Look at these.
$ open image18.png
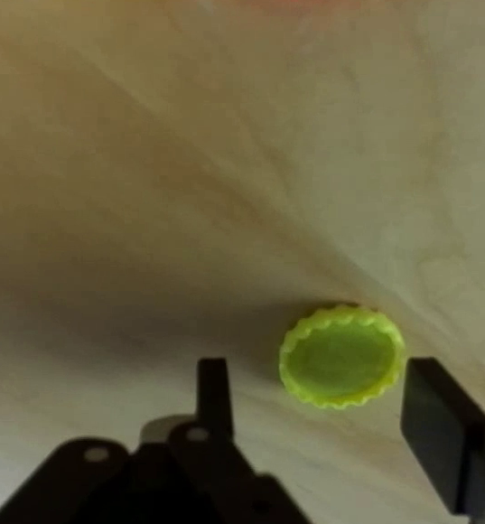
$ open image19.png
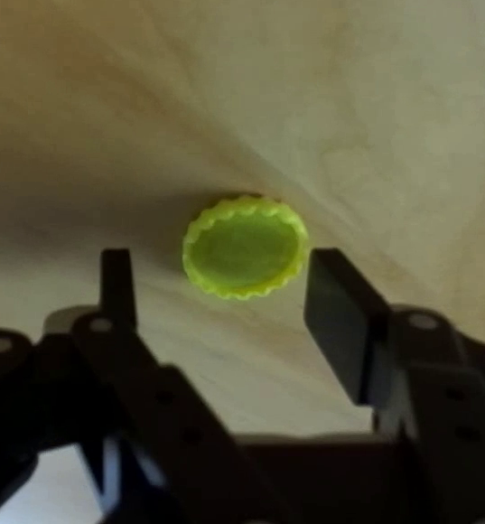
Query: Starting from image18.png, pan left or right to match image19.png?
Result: right
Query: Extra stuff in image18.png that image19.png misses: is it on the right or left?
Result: left
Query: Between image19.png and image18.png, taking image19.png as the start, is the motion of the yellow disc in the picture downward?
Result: yes
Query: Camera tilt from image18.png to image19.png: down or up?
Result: down
